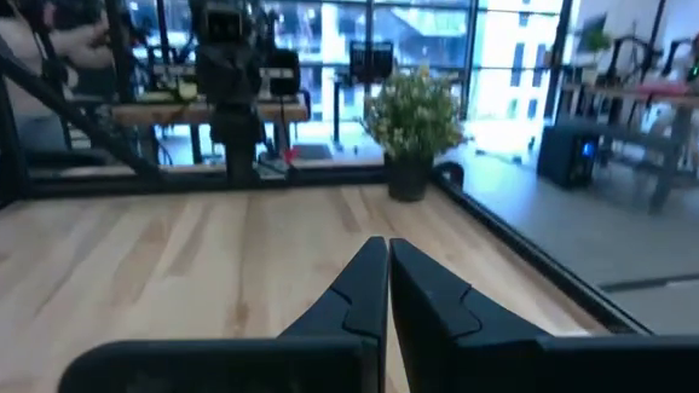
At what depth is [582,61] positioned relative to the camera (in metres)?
3.35

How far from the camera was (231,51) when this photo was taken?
0.53 m

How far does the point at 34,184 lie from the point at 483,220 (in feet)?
2.41

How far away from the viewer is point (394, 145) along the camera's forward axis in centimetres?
61.8

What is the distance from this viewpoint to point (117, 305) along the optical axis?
0.41 m

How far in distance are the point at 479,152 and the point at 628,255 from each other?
203.3 cm

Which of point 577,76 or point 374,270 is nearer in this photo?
point 374,270

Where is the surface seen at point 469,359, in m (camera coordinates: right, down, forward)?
(0.016, 0.022, 0.053)

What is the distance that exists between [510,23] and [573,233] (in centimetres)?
226.9

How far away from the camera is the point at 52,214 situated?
2.021 ft

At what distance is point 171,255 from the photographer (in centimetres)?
50.7

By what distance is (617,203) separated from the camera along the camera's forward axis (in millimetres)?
2844

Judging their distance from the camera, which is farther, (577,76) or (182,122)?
(577,76)

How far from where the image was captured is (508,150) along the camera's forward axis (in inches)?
152.62

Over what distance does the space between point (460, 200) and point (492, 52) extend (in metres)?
3.50

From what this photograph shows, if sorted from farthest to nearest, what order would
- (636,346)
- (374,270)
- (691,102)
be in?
(691,102)
(374,270)
(636,346)

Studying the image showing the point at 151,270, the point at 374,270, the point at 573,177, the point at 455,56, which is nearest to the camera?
the point at 374,270

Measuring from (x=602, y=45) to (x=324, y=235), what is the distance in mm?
3565

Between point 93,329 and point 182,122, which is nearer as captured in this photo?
point 93,329

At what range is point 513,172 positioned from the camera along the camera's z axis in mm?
3522

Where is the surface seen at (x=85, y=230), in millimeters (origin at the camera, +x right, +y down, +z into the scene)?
(-375, 48, 566)

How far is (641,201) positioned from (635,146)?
417 millimetres

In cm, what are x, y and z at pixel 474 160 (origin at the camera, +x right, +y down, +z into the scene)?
(125.3, -36.3, 388.9)
